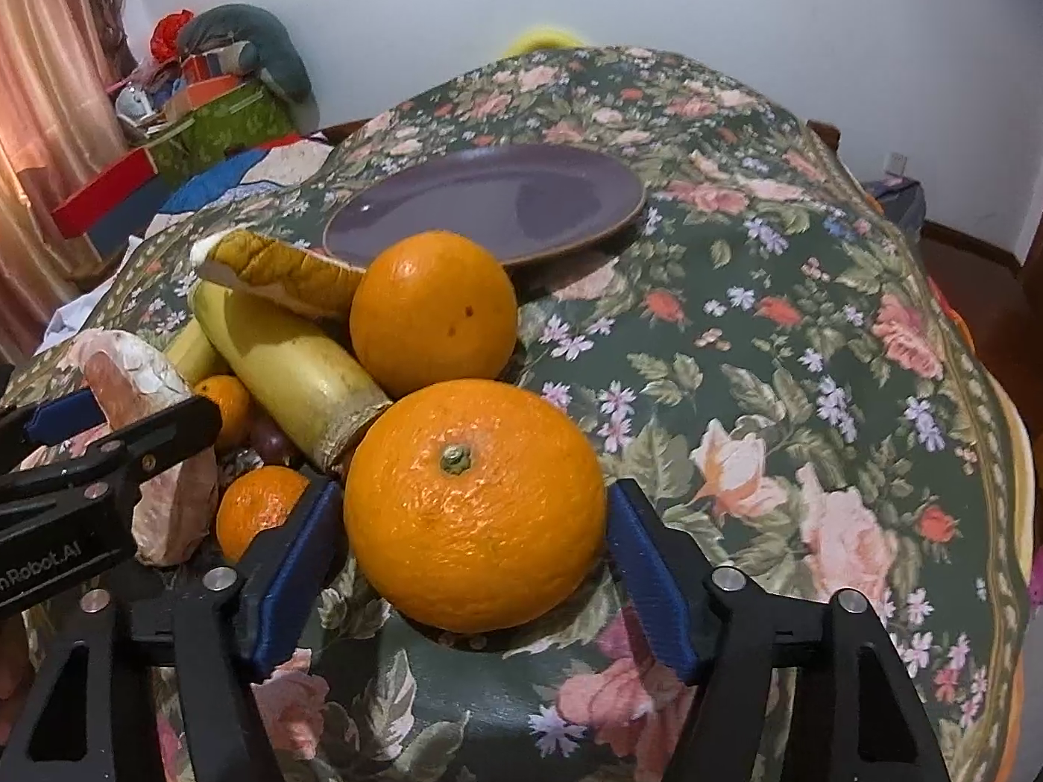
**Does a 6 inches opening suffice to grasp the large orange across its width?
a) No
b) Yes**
b)

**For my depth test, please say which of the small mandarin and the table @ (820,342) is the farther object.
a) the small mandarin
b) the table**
b)

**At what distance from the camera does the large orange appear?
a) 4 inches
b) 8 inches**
a)

